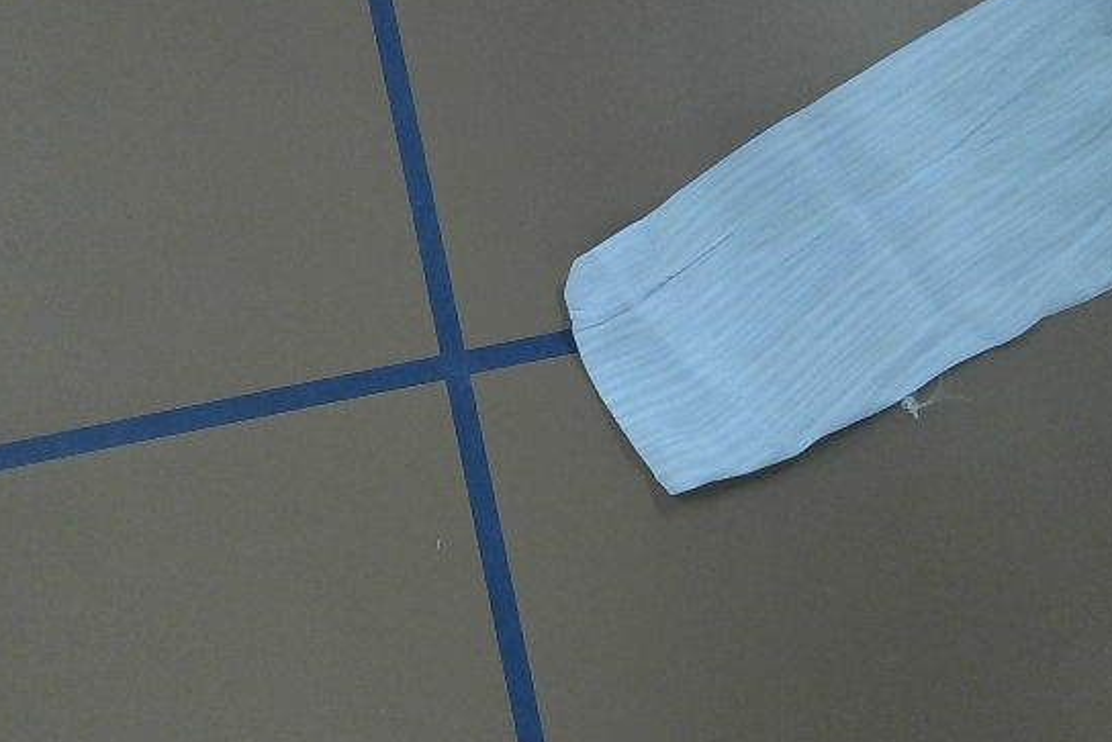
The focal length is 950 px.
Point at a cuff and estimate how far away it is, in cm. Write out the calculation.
Position in the image: (841, 313)
Endpoints: (853, 78), (1026, 329)
Apparent size = sqrt((1026 - 853)**2 + (329 - 78)**2) = 305 px
Physical size ~ 12.7 cm
Depth = focal length * physical size / apparent size = 950 * 12.7 / 305 = 39.6 cm
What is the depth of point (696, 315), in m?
0.386
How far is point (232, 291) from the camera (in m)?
0.381
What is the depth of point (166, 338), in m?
0.377
